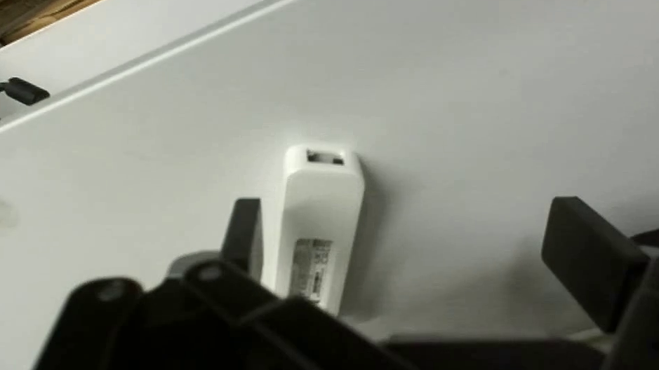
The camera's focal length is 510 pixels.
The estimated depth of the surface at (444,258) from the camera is 0.210 m.
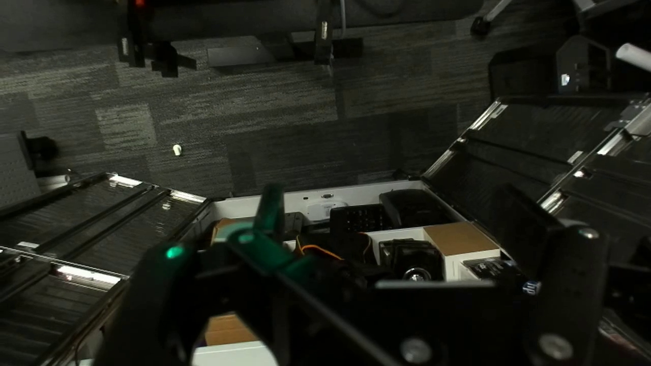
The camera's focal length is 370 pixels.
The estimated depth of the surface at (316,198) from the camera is 1.050 m.
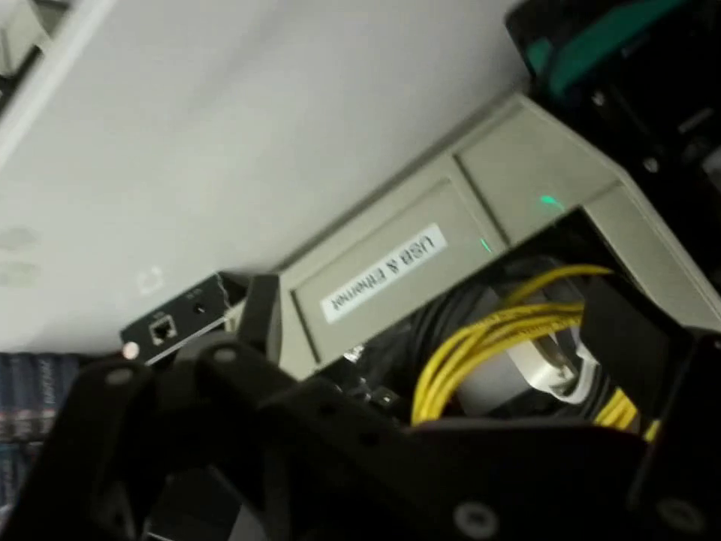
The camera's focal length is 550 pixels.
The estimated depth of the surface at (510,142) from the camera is 0.247 m.
